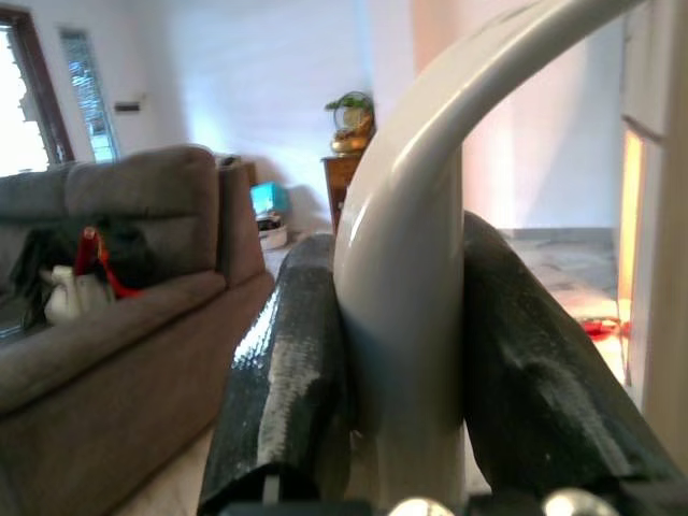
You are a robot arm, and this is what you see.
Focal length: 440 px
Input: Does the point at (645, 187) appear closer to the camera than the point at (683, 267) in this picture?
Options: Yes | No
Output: No
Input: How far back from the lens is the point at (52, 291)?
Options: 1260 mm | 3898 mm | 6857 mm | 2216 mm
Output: 1260 mm
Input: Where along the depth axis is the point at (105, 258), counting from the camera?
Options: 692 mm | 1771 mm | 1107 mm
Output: 1107 mm
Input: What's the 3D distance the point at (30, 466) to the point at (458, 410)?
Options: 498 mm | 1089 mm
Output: 1089 mm
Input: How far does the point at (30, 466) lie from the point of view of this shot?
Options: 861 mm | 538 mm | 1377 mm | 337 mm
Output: 861 mm
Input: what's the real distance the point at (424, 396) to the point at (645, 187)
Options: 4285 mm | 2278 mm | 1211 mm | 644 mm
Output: 1211 mm
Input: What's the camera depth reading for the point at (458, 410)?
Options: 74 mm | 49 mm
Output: 74 mm
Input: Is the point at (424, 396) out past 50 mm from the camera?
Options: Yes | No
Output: Yes
